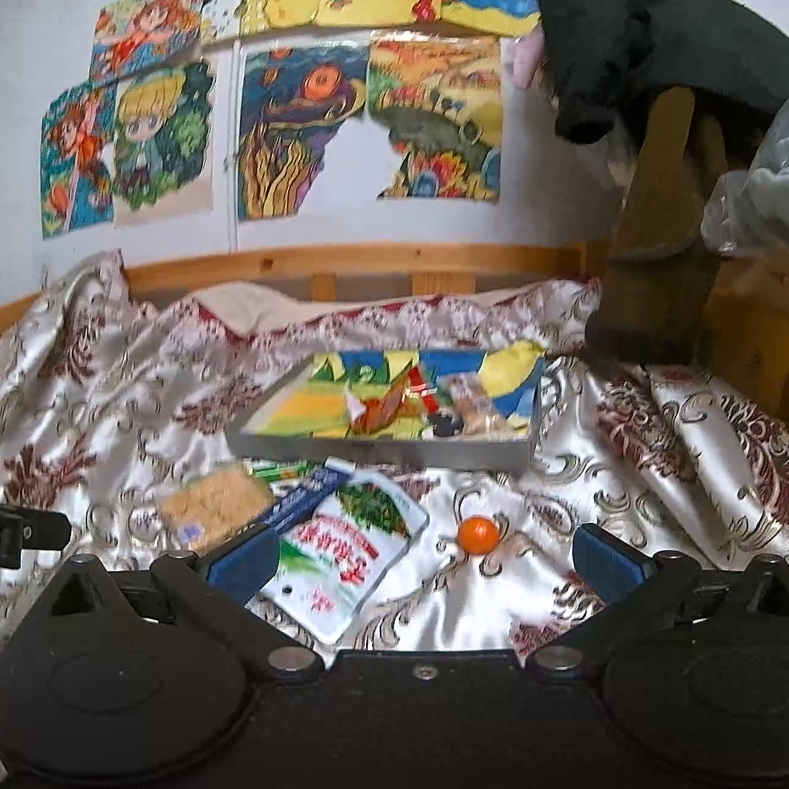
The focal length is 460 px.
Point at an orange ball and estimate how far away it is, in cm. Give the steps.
Position in the image: (479, 534)
Opposite edges: (457, 535), (500, 535)
Apparent span = 500 - 457 = 43 px
Actual span ≈ 3.6 cm
Distance from the camera = focal length · actual span / apparent span = 460 · 3.6 / 43 = 38.5 cm
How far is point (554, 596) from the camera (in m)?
0.306
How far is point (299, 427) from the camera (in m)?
0.567
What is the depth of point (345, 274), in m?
0.818
